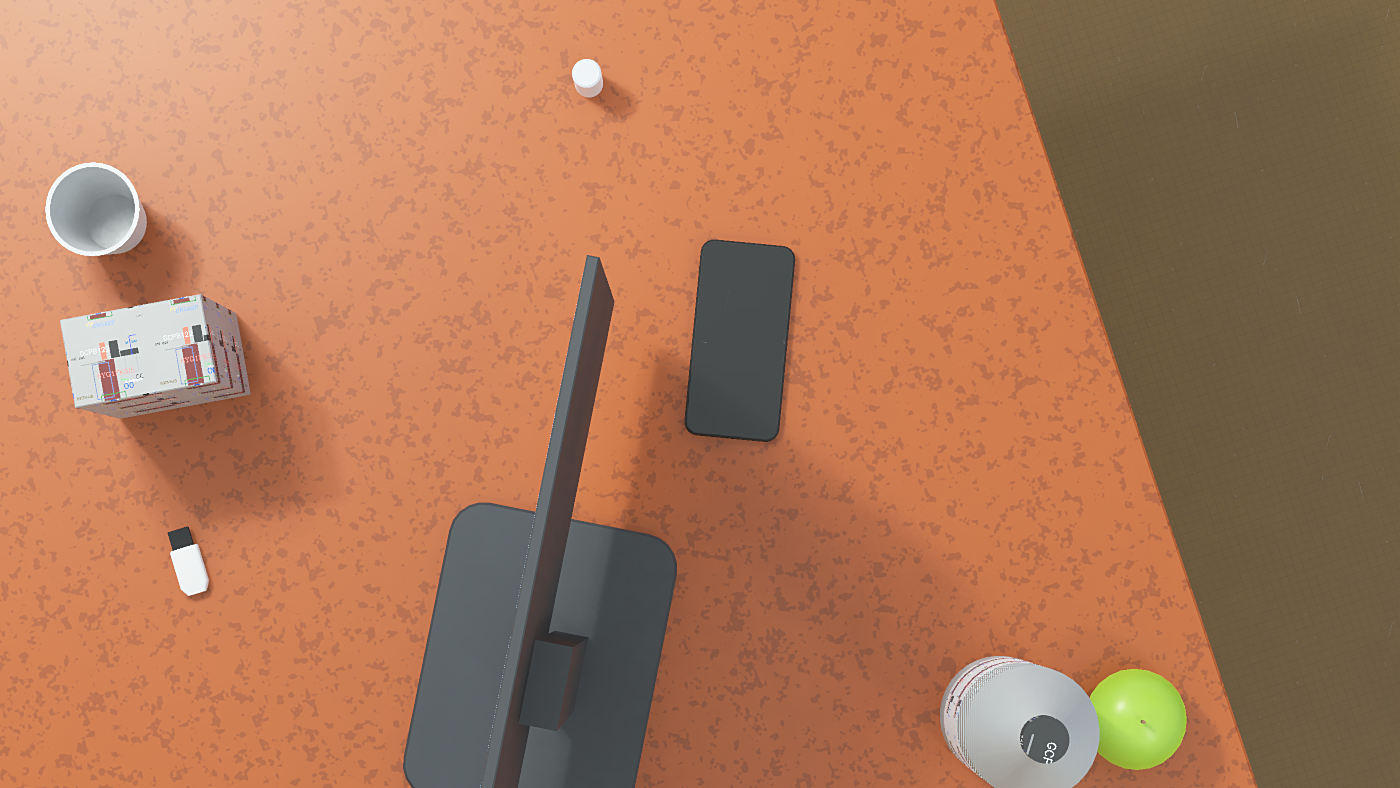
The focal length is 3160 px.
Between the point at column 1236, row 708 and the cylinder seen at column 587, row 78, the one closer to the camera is the cylinder seen at column 587, row 78.
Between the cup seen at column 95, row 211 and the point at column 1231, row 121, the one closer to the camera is the cup seen at column 95, row 211.
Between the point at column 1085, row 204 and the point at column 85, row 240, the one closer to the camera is the point at column 85, row 240.
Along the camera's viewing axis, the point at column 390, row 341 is 233 centimetres out.
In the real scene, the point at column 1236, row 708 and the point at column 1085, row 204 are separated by 53 centimetres, point to point.
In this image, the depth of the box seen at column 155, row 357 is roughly 216 centimetres.
